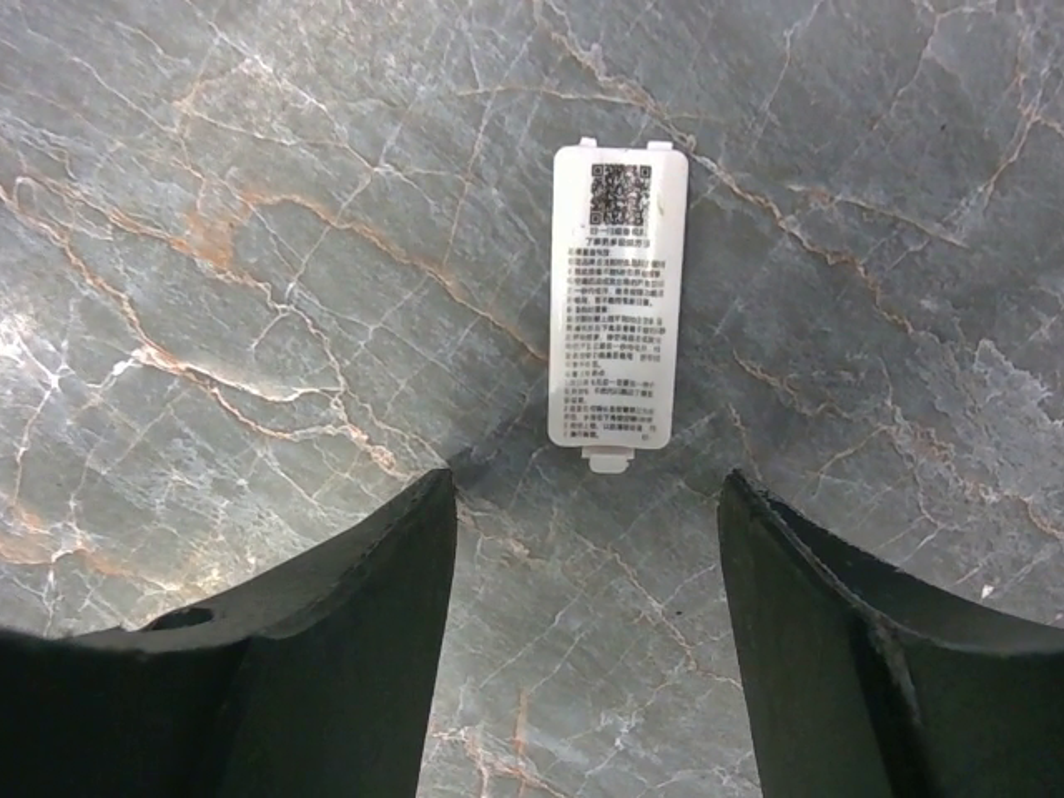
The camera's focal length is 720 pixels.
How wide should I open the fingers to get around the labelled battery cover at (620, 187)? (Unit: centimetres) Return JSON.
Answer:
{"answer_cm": 2.4}
